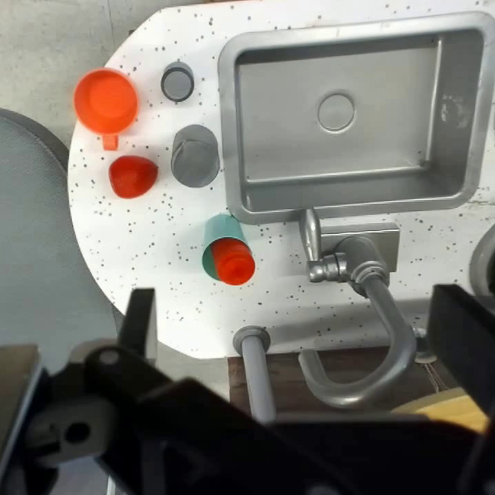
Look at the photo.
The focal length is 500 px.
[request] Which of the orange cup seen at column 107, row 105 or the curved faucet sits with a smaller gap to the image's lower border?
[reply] the curved faucet
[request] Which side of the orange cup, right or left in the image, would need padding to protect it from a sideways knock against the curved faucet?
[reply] right
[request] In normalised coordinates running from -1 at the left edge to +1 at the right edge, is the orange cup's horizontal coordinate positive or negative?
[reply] negative
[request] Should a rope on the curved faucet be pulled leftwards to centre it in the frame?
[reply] yes
